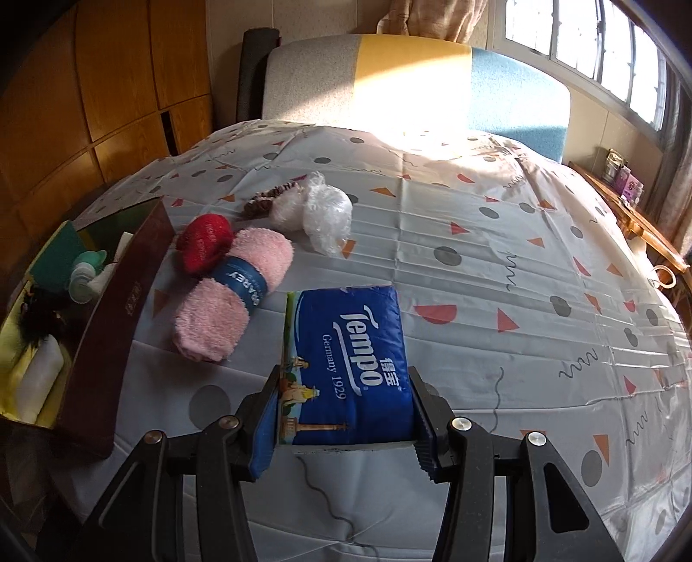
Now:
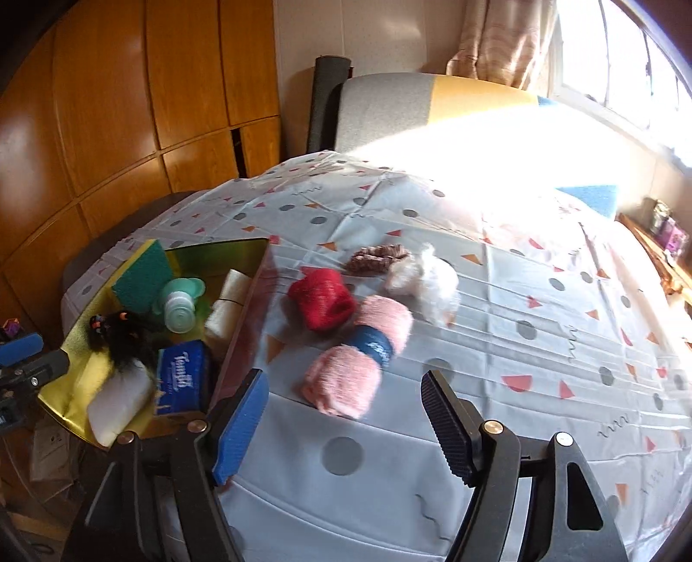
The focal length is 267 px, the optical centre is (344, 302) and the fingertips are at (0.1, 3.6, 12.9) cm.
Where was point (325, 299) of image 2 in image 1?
[204, 243]
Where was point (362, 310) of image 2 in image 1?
[232, 243]
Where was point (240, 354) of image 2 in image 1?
[112, 312]
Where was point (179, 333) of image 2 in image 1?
[83, 303]
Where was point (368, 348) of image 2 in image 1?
[228, 278]
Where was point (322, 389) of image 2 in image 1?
[175, 327]
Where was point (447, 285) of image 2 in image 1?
[336, 209]
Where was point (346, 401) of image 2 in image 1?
[198, 338]
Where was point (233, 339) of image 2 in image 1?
[100, 297]
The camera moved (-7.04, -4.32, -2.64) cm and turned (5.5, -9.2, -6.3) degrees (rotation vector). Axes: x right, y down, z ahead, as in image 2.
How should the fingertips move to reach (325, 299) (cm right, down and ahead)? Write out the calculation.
In image 1: (204, 243)
Lens distortion: too large to triangulate
Estimated depth ≈ 27.2 cm
Right of the camera = (x - centre x) · depth / focal length = (325 - 344) · 27.2 / 267 = -1.9 cm
Down from the camera = (y - centre y) · depth / focal length = (299 - 302) · 27.2 / 267 = -0.3 cm
From the fingertips = (right, down, depth) - fingertips = (-1.9, -0.3, 27.2) - (0.1, 3.6, 12.9) = (-2.0, -3.9, 14.3) cm
Between the fingers? no
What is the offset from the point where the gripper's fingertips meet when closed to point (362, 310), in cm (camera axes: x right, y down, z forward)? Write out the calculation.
In image 1: (232, 243)
Lens distortion: too large to triangulate
Estimated depth ≈ 24.5 cm
Right of the camera = (x - centre x) · depth / focal length = (362 - 344) · 24.5 / 267 = 1.7 cm
Down from the camera = (y - centre y) · depth / focal length = (310 - 302) · 24.5 / 267 = 0.7 cm
From the fingertips = (right, down, depth) - fingertips = (1.7, 0.7, 24.5) - (0.1, 3.6, 12.9) = (1.6, -2.9, 11.6) cm
Between the fingers? no
